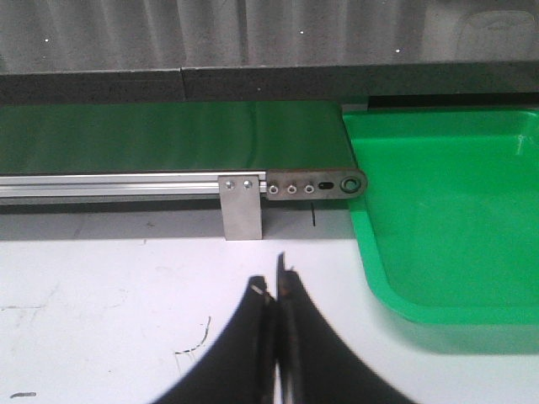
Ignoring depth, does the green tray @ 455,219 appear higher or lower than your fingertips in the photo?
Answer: higher
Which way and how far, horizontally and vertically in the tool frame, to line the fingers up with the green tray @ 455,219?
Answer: right by 16.9cm, down by 8.7cm
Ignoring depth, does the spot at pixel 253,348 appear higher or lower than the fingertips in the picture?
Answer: lower
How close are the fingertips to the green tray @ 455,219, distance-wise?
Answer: 31.8cm
